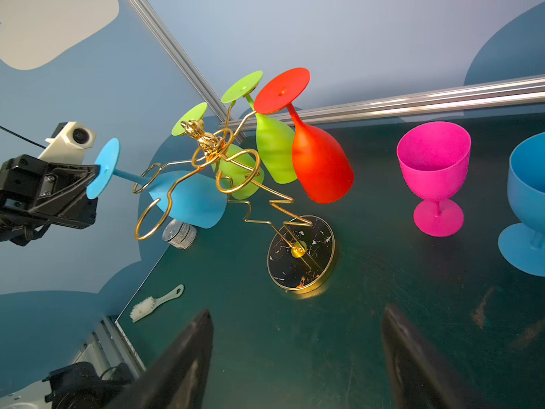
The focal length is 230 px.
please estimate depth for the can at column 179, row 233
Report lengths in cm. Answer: 71.0 centimeters
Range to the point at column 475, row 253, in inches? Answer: 12.9 inches
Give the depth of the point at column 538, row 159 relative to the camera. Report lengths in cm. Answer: 22.6 centimeters
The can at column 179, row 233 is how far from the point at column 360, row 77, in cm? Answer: 63.5 centimeters
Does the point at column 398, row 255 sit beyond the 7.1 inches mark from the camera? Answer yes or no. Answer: yes
